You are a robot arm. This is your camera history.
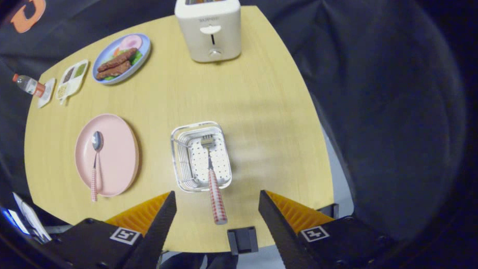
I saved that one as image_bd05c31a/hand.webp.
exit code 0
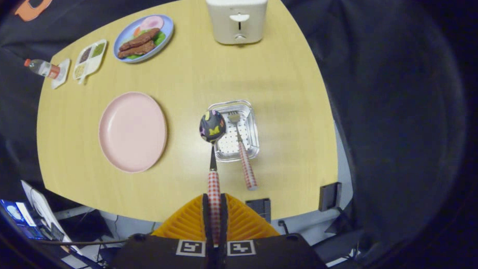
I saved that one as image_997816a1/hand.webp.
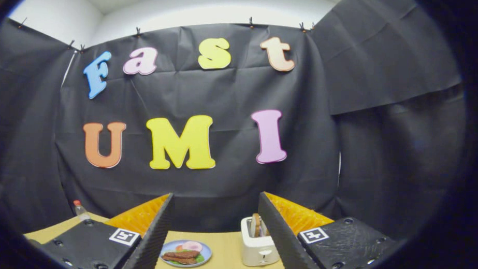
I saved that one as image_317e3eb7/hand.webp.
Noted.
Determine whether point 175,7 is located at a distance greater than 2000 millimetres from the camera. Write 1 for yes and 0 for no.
0
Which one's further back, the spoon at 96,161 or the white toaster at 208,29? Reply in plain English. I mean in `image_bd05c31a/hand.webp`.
The spoon is the more distant one.
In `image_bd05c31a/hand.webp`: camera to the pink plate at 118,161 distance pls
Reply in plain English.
It's 293 millimetres away.
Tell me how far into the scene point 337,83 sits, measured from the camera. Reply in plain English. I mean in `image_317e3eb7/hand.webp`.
Approximately 780 millimetres.
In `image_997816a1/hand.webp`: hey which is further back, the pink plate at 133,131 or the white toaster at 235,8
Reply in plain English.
Looks like the pink plate.
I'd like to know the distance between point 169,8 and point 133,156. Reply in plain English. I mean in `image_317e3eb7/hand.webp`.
Just about 1427 millimetres.
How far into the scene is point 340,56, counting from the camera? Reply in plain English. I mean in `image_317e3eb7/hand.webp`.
That's 709 millimetres.
